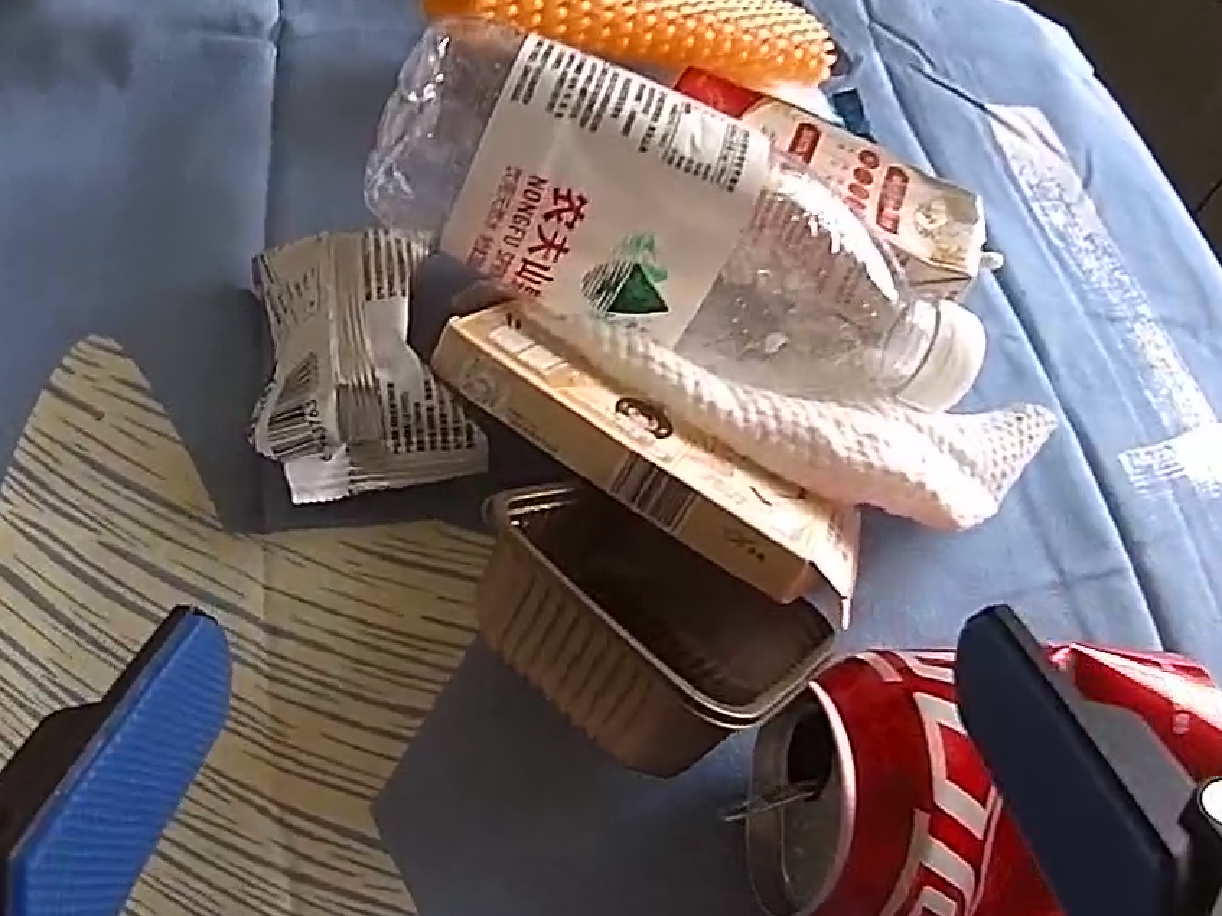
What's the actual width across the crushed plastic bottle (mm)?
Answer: 60 mm
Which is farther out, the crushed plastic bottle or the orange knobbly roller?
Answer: The orange knobbly roller
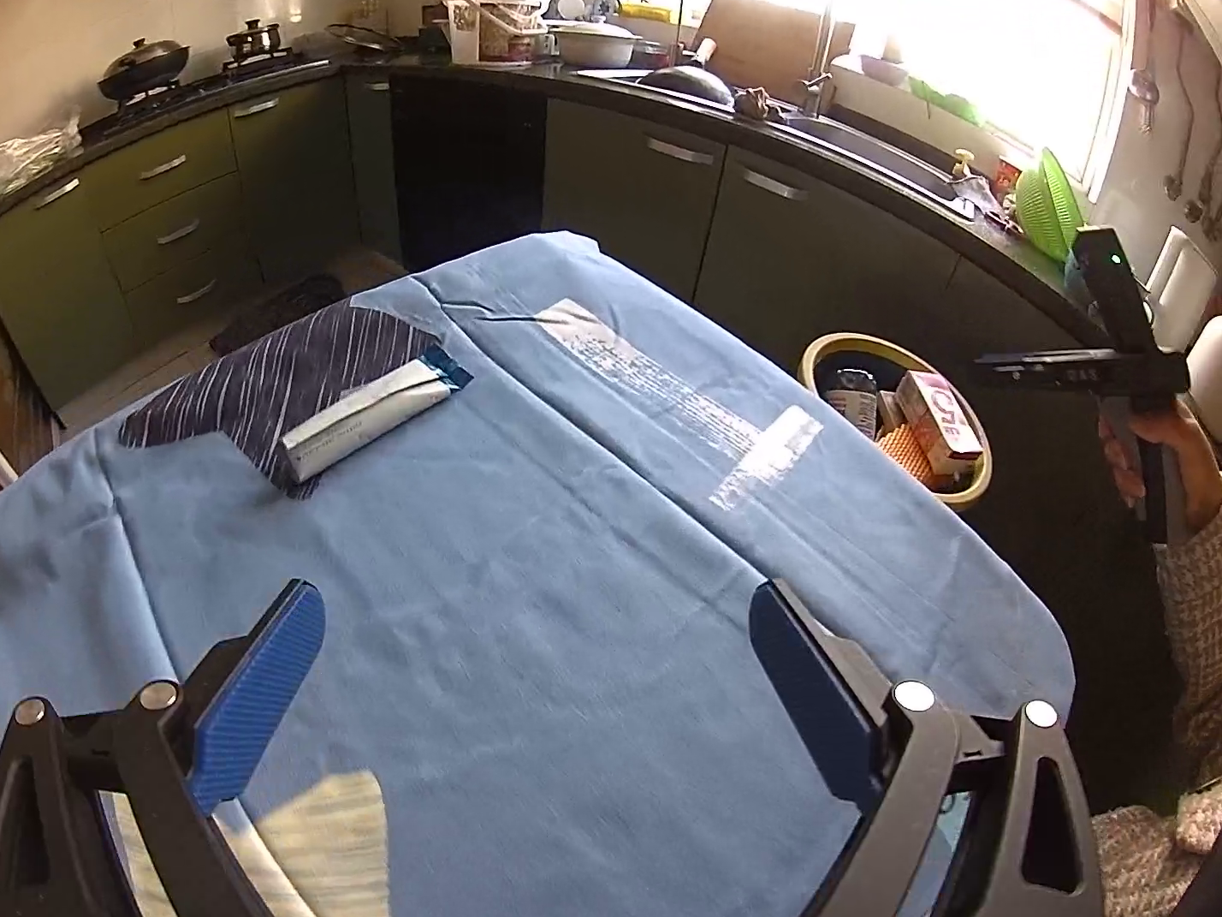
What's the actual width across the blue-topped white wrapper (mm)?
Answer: 30 mm
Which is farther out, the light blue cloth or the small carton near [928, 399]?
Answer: The small carton
